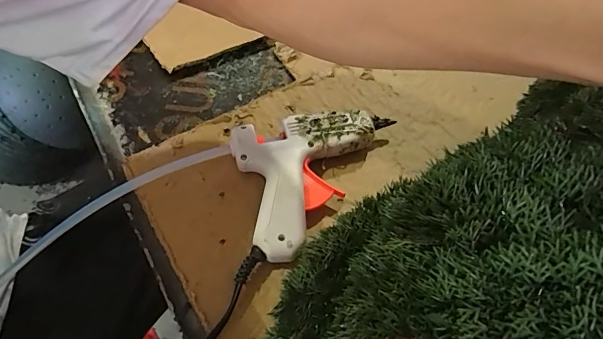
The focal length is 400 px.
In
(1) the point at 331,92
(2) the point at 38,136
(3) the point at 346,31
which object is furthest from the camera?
(2) the point at 38,136

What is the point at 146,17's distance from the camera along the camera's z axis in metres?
0.239

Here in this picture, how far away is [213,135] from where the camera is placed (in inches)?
13.37

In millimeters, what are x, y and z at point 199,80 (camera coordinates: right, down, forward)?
(-97, -84, 380)

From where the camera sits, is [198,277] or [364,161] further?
[364,161]

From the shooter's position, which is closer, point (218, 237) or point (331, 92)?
point (218, 237)

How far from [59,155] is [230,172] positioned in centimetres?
89.8

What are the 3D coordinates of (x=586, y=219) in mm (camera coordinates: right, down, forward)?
(116, 20, 163)

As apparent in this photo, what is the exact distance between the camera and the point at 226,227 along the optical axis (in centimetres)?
29.3

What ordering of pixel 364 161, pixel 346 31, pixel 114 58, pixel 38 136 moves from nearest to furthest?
pixel 346 31
pixel 114 58
pixel 364 161
pixel 38 136

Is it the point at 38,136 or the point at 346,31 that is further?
the point at 38,136

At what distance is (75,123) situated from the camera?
3.050ft

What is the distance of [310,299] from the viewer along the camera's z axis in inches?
8.54

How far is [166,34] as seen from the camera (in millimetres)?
382

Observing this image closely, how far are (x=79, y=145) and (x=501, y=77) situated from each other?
3.216ft

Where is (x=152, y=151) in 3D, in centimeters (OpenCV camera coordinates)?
(-12.2, -1.4, 32.7)

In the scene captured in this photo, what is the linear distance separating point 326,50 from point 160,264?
18.1 cm

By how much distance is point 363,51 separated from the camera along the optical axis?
0.202m

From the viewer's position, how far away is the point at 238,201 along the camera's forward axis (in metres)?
0.304

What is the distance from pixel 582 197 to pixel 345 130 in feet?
0.587

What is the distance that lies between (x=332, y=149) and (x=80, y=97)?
0.233 m

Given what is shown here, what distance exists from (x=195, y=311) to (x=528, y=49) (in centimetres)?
23.4

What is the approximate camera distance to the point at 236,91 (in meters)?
0.375
